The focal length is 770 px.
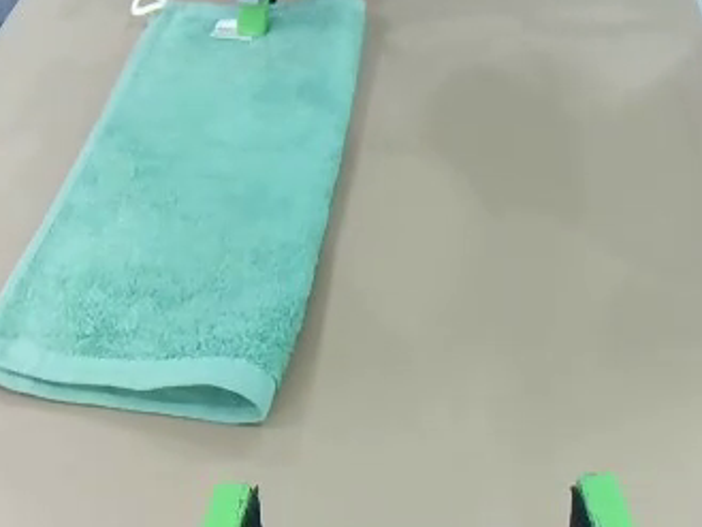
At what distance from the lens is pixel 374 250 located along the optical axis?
43.8cm

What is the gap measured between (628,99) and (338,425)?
31.4cm

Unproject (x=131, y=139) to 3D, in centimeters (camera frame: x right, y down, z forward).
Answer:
(-14.8, -8.4, 50.5)

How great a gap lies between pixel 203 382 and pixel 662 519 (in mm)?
232

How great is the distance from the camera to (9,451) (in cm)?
36.9

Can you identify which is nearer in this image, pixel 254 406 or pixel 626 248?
pixel 254 406

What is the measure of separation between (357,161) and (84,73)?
0.234 metres

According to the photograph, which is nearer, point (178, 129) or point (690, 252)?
point (690, 252)

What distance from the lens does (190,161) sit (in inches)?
19.23

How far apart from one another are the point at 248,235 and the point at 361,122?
116 millimetres

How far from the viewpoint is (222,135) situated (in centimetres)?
50.2

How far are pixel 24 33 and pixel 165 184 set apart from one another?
0.251 m

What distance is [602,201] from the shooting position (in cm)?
45.6

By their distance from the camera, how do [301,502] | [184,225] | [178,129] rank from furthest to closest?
[178,129] → [184,225] → [301,502]

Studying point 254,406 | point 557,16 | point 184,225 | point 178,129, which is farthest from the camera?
point 557,16

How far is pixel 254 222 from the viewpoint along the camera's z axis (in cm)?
45.4

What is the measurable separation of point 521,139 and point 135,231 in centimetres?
25.0

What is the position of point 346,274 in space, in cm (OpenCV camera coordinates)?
(-0.3, 0.6, 42.9)

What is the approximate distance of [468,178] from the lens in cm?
47.0

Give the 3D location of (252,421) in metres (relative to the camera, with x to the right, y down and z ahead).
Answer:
(-0.049, 0.077, 0.374)

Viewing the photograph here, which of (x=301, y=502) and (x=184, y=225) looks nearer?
(x=301, y=502)

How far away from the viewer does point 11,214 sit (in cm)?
47.2

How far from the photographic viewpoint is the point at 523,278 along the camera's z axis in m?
0.422
